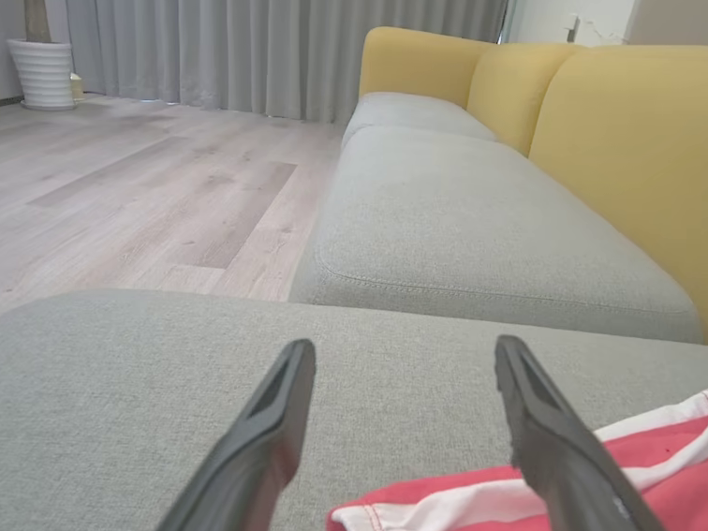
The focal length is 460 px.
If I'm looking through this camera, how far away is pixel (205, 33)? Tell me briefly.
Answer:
It's about 3.51m away.
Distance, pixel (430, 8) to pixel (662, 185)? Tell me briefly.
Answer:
~3.07m
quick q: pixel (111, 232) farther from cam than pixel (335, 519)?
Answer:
Yes.
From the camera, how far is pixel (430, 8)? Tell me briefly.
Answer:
The depth is 3.35m.
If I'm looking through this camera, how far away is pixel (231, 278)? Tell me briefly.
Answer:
The camera is 1.24m from pixel (231, 278).
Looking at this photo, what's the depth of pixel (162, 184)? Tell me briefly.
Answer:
About 1.91m from the camera.
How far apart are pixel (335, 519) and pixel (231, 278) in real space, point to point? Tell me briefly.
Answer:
I get 1.12m.
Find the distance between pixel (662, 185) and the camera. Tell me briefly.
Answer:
I'd say 0.77m.
